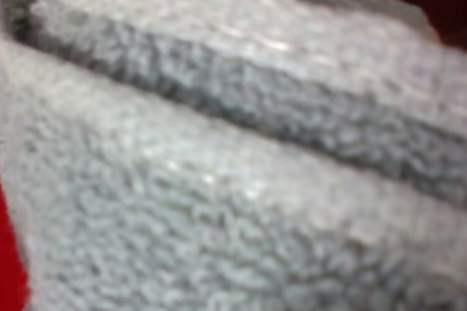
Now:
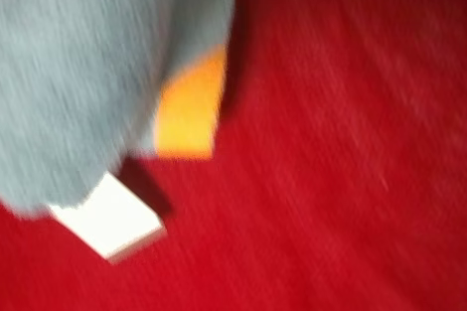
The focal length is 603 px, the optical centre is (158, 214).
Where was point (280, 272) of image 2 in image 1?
out of view
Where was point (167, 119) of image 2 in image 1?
out of view
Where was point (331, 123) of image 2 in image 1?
out of view
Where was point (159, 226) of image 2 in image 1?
out of view
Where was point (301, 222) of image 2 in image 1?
out of view
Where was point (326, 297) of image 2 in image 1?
out of view
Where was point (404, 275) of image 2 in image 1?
out of view
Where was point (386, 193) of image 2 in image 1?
out of view
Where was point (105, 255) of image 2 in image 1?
out of view
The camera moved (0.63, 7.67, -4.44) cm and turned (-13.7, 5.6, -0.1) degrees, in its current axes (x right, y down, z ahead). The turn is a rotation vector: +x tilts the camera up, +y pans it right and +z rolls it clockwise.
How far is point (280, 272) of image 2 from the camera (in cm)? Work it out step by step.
Match in image 1: out of view, so can't triangulate
Depth by eye: about 28.9 cm
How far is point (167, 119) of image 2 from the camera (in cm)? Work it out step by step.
Match in image 1: out of view, so can't triangulate
Depth by eye: about 22.2 cm
